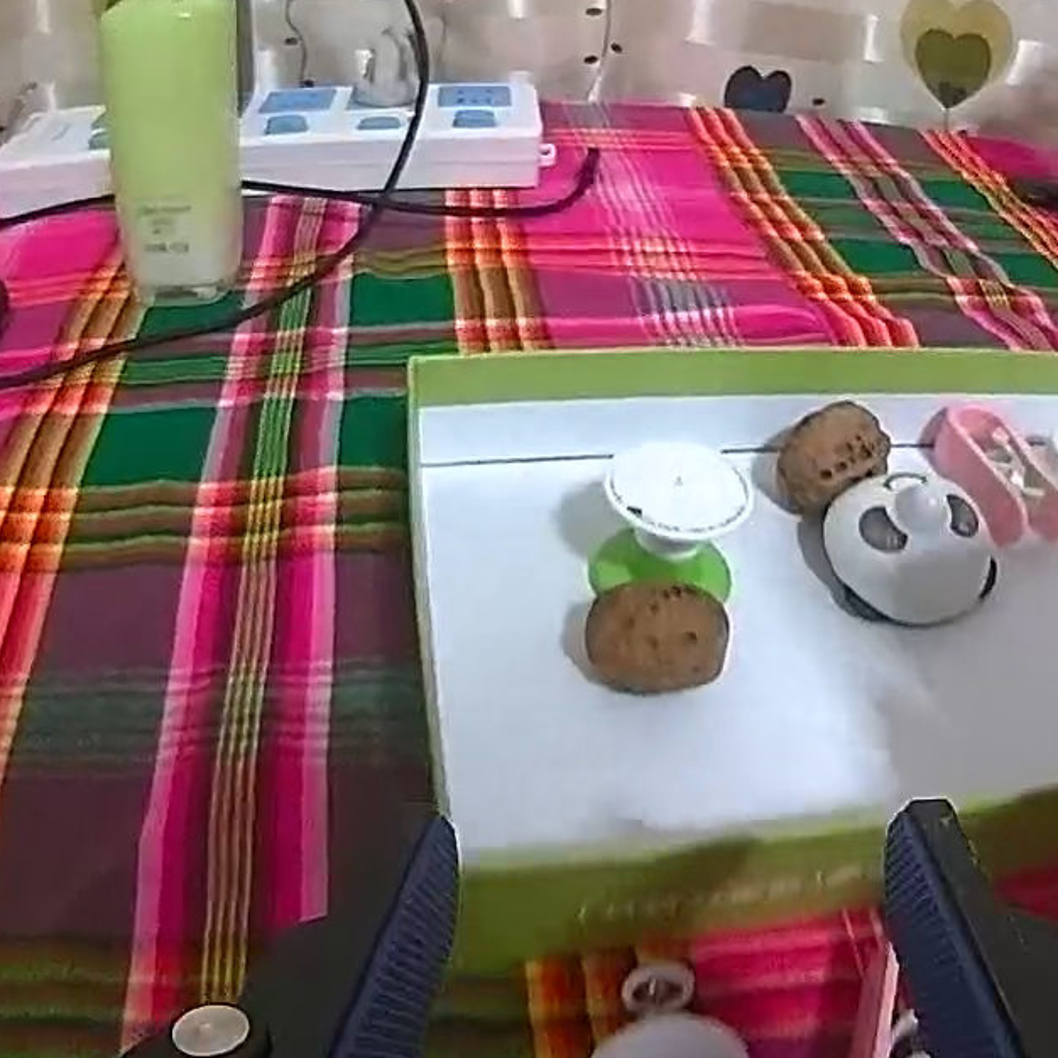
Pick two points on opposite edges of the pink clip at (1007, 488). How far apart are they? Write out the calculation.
Physical span ≈ 4.8 cm
Endpoints: (942, 411), (1051, 540)
Span in the image = √((1051 − 942)² + (540 − 411)²) = 169 px
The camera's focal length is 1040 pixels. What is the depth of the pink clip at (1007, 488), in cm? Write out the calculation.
Distance = focal length × physical span ÷ span in the image = 1040 × 4.8 ÷ 169 = 29.5 cm
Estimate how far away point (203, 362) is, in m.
0.303
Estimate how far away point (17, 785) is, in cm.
18.6
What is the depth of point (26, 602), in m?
0.222
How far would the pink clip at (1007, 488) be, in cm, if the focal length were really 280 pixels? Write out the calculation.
Distance = focal length × physical span ÷ span in the image = 280 × 4.8 ÷ 169 = 8.0 cm
